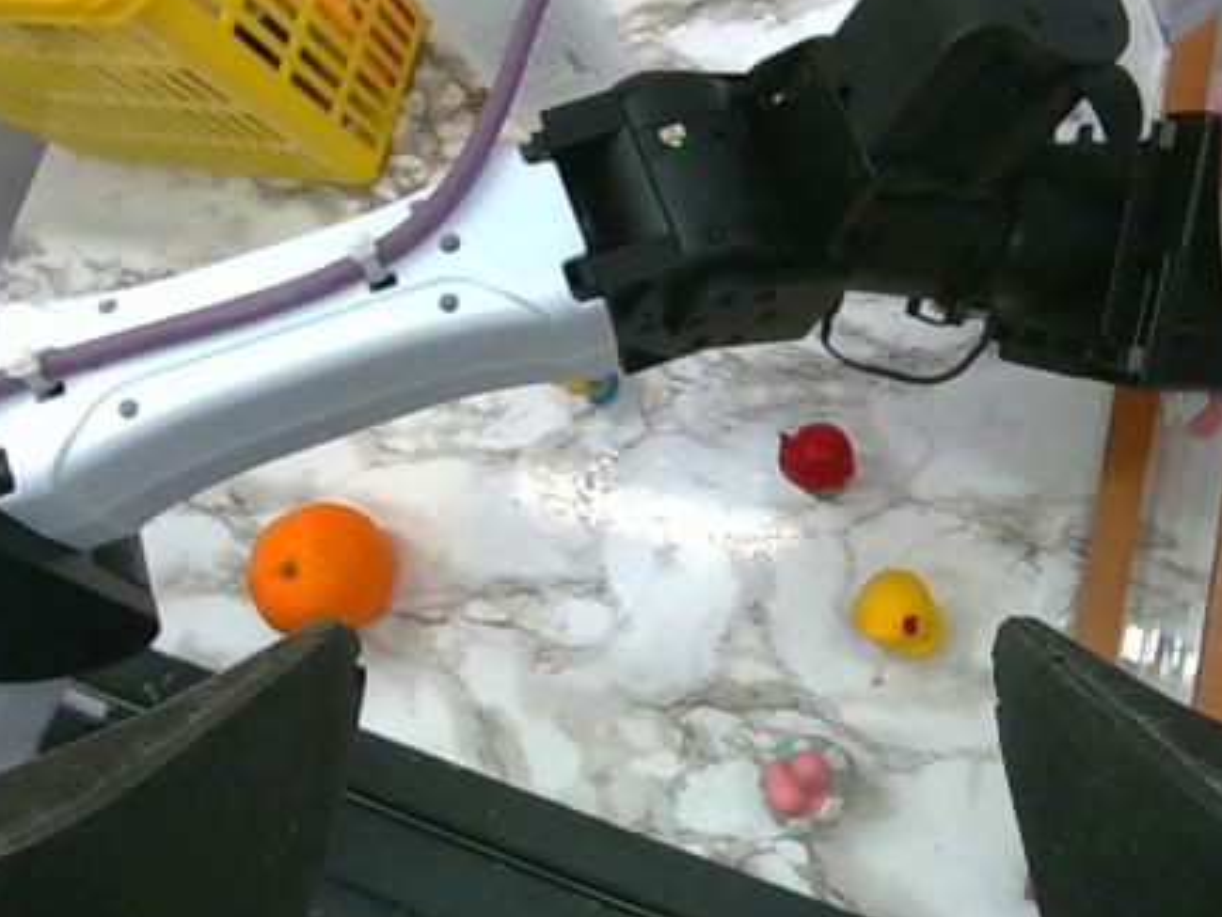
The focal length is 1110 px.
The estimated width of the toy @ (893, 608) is 0.041 meters.
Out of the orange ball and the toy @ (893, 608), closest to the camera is the toy.
